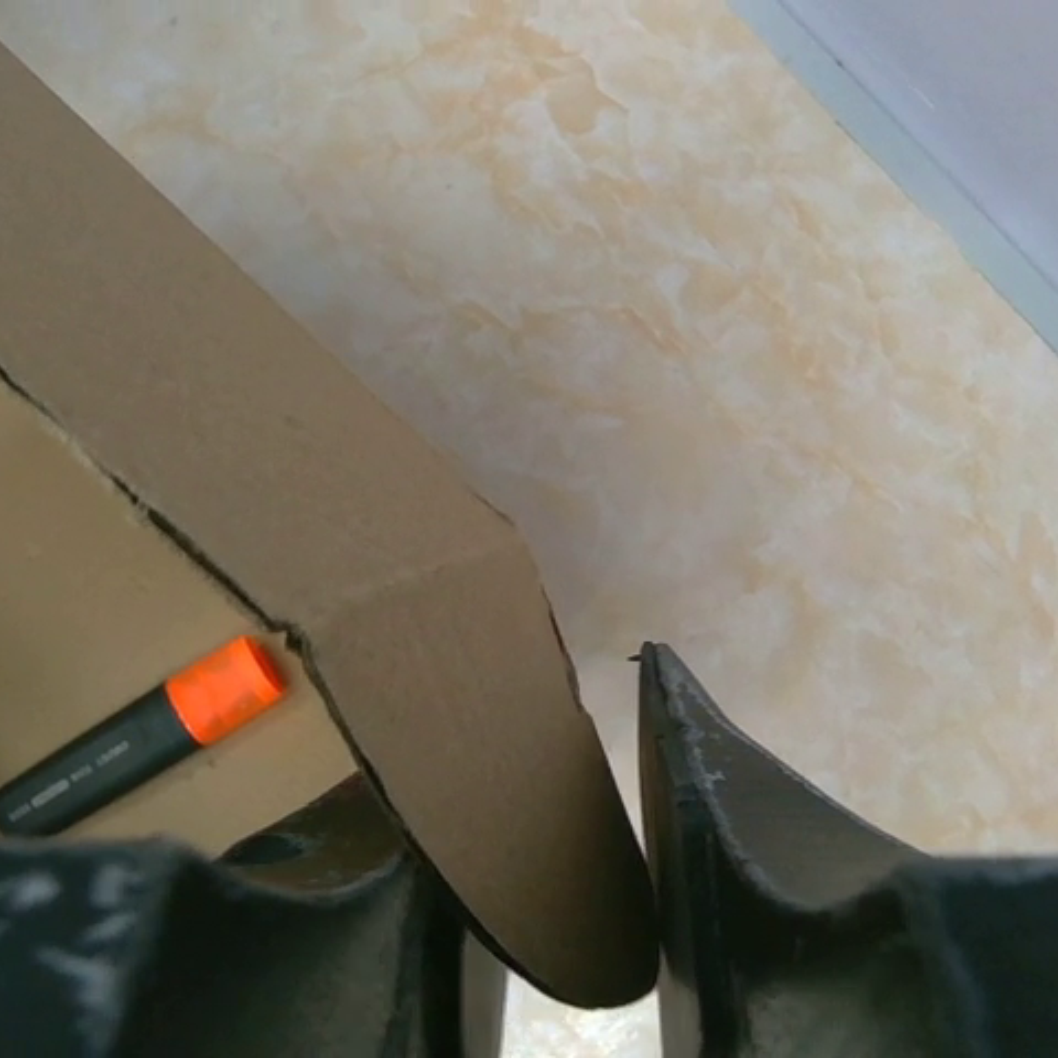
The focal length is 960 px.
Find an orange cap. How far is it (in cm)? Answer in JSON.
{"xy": [228, 684], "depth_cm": 33.4}
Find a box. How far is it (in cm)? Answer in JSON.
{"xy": [40, 472], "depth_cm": 36.2}
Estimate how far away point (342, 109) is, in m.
0.392
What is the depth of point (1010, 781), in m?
0.360
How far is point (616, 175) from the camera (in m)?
0.393
